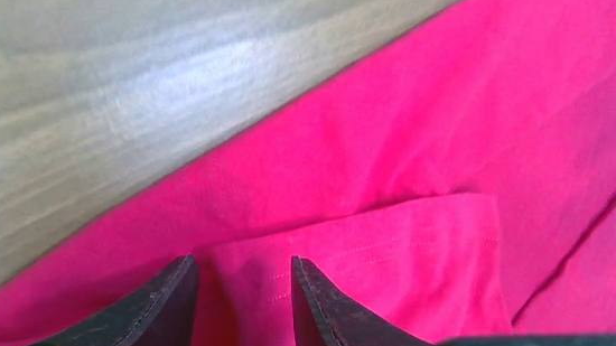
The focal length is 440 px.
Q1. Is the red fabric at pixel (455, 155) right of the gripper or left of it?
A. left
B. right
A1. B

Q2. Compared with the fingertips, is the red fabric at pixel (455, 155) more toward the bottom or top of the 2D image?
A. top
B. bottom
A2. A

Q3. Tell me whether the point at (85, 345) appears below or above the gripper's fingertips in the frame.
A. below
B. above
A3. A

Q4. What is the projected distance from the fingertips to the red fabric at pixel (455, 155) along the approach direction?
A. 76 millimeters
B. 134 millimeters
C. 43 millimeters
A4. A

